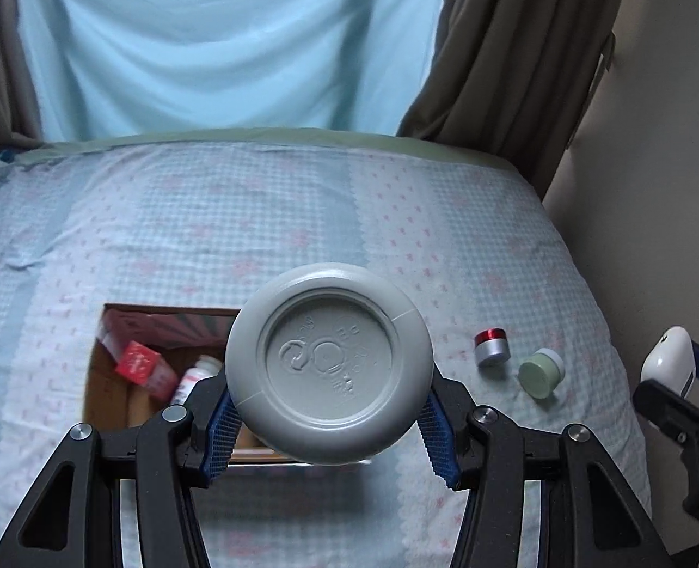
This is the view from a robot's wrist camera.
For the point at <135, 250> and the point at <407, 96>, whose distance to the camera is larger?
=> the point at <407, 96>
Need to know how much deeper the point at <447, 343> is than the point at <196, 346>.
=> 0.080 meters
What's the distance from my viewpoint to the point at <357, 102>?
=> 0.919 meters
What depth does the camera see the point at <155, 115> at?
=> 0.830 meters
